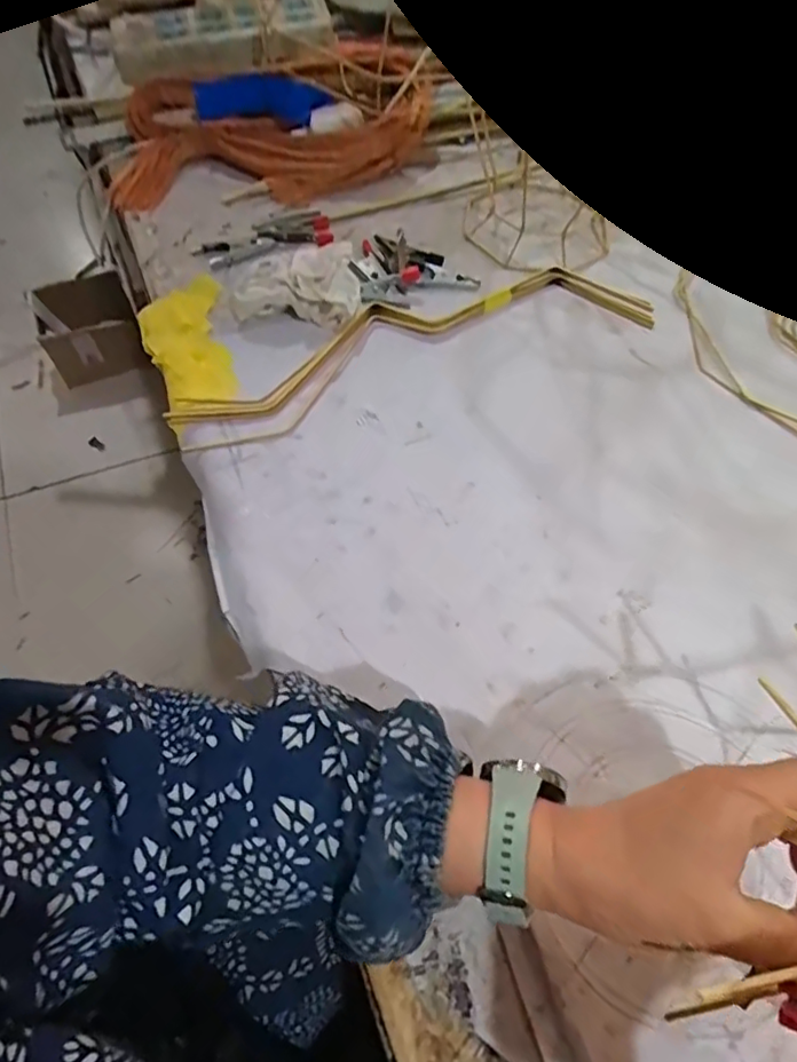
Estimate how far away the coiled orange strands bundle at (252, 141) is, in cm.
65.0
